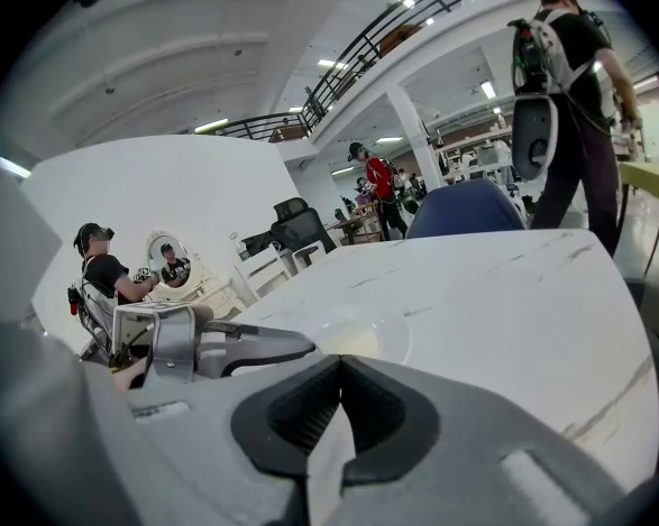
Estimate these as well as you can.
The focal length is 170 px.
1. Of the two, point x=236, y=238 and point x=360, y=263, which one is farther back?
point x=236, y=238
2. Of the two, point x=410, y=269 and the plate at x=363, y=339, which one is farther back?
point x=410, y=269
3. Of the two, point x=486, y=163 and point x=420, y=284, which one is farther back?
point x=486, y=163
